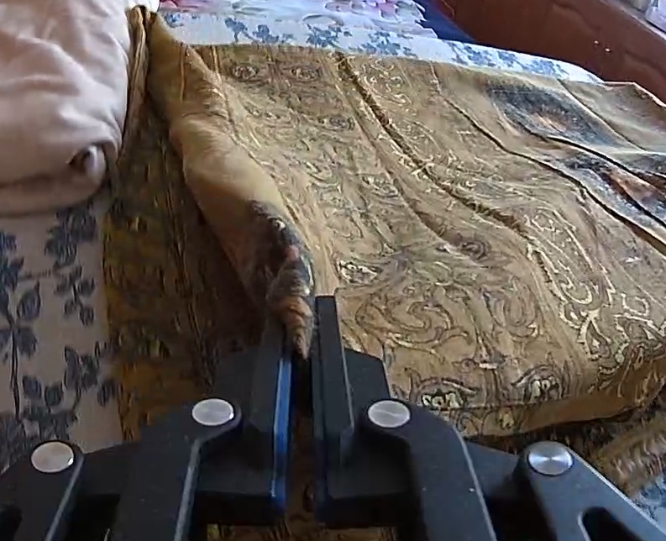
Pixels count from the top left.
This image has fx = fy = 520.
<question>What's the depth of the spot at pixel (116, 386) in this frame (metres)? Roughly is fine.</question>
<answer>I'd estimate 0.16 metres.</answer>
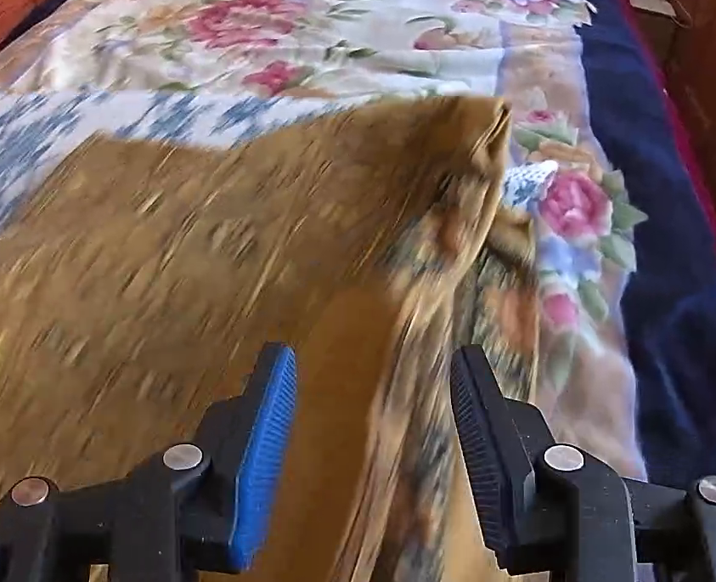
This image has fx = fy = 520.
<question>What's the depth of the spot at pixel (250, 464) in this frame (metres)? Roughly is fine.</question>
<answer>I'd estimate 0.08 metres.</answer>
